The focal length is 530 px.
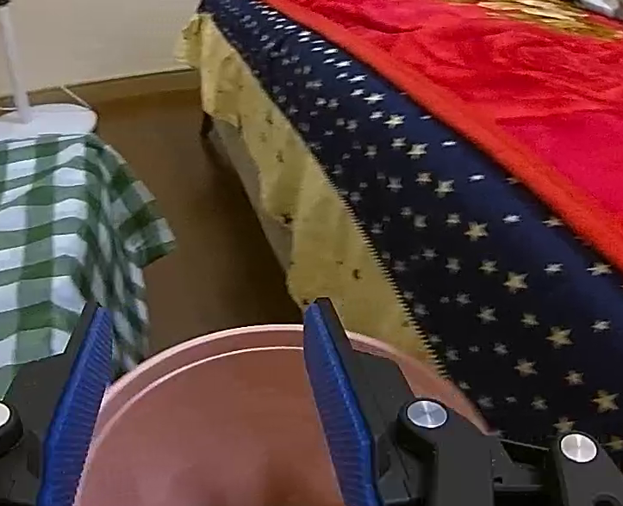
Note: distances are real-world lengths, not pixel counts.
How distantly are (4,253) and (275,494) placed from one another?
0.312 meters

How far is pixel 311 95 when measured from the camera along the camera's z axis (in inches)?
18.78

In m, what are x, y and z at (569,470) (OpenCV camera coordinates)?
(0.042, 0.035, 0.072)

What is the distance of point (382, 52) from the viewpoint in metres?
0.427

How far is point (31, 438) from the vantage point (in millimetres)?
71

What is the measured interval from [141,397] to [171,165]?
995mm

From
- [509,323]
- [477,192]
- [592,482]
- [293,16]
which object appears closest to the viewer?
[592,482]

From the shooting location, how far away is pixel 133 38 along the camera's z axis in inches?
56.20

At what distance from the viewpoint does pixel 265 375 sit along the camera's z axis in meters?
0.365

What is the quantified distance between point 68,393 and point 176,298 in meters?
0.816

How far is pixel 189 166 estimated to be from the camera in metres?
1.238

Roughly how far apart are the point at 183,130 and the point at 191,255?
543 mm

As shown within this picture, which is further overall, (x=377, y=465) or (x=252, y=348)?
(x=252, y=348)

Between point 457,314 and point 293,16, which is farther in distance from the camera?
point 293,16

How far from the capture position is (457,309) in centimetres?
30.7

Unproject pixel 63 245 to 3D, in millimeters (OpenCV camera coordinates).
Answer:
(-198, -3, 393)

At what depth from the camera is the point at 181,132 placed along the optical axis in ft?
4.490

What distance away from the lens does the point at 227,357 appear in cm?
35.0

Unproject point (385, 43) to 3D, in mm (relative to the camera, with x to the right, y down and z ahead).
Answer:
(71, -182, 441)

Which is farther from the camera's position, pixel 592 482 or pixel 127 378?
pixel 127 378

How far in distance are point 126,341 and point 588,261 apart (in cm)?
38.5

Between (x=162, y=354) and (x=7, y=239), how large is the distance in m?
0.191

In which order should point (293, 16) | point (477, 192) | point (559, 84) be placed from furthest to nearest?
1. point (293, 16)
2. point (559, 84)
3. point (477, 192)
